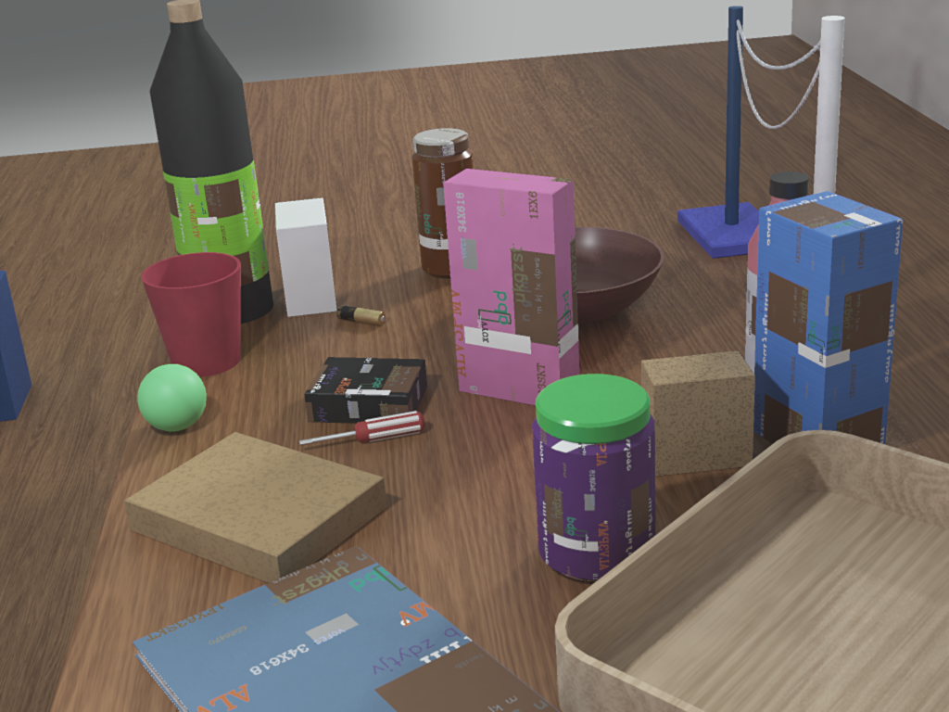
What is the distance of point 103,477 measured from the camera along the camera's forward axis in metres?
2.923

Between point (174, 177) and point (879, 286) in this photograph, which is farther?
point (174, 177)

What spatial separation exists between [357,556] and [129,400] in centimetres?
248.3

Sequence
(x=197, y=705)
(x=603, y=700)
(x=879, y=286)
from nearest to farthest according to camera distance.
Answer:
(x=603, y=700) → (x=197, y=705) → (x=879, y=286)

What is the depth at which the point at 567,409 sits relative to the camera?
85.2 cm

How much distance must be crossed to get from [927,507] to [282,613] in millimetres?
446

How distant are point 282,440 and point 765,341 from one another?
1.313ft

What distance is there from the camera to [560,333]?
108.2 cm

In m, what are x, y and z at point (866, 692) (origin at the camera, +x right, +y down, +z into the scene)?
(0.227, 0.195, 0.763)

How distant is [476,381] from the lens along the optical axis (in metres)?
1.140

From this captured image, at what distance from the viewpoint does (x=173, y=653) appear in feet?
2.708

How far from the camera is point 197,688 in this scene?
0.793 meters

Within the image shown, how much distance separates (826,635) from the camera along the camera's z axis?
81.3 centimetres

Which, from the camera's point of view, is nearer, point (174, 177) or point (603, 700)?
point (603, 700)

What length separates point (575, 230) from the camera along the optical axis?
1.359m

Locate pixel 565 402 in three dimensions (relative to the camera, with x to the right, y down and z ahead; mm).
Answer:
(60, 31, 860)

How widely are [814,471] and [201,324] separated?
55.4 centimetres
